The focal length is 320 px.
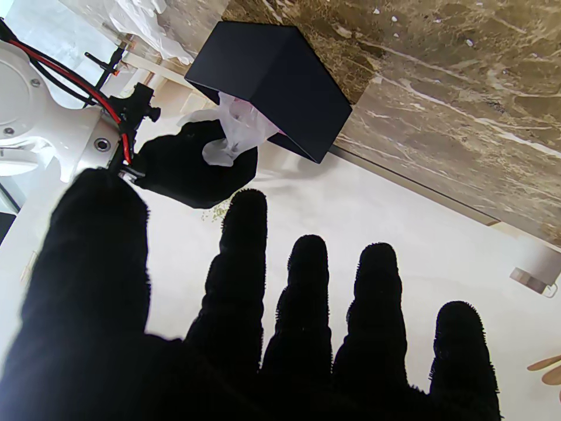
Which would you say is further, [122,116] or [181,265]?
[181,265]

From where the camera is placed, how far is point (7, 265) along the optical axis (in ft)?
3.413

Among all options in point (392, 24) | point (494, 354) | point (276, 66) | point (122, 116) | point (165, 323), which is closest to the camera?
point (392, 24)

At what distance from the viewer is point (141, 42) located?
717mm

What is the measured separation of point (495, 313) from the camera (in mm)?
496

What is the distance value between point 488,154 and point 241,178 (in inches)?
9.95

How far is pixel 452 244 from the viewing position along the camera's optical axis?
0.549 meters

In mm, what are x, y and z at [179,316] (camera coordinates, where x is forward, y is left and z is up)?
(744, 238, -249)

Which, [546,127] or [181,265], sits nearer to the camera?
[546,127]

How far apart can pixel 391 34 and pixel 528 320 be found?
0.487 meters

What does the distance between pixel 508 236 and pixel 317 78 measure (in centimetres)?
42.6

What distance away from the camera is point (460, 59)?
20.2 centimetres

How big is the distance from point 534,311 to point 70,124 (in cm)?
64.2

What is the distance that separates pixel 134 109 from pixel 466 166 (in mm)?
356

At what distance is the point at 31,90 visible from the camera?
0.842ft

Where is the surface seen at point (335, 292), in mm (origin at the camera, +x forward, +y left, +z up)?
(611, -105, -156)

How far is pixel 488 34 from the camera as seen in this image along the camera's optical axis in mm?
172

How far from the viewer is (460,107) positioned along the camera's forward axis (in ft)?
0.821

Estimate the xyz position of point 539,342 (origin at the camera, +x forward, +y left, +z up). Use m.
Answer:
(0.464, -0.379, -0.195)

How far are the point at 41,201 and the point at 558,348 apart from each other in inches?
54.01

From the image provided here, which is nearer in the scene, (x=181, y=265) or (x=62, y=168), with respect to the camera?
(x=62, y=168)

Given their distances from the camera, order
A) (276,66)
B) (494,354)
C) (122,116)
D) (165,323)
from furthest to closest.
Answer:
(165,323)
(494,354)
(122,116)
(276,66)

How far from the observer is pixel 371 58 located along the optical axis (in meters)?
0.255
